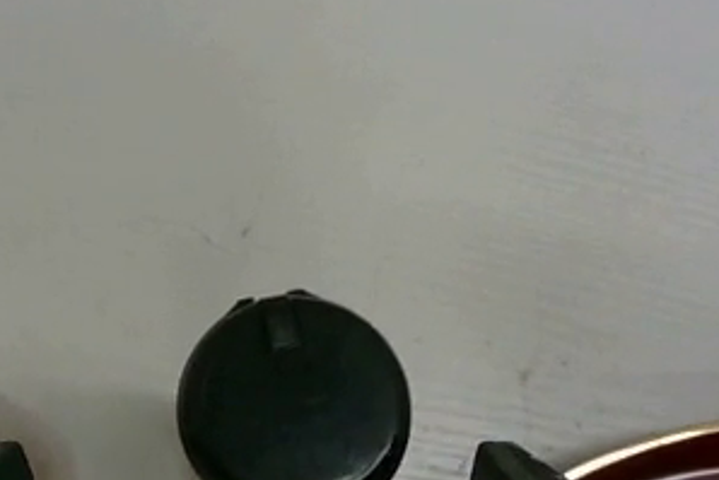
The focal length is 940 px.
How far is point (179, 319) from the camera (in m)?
0.272
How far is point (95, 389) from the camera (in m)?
0.266
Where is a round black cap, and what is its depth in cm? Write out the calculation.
Location: (290, 396)
Edge pixels: (186, 364), (398, 458)
Size in the image = sqrt((398 - 186)^2 + (458 - 364)^2) = 232 px
Physical size ≈ 4.0 cm
Distance = focal length * physical size / size in the image = 940 * 4.0 / 232 = 16.2 cm
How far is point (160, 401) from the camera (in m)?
0.267
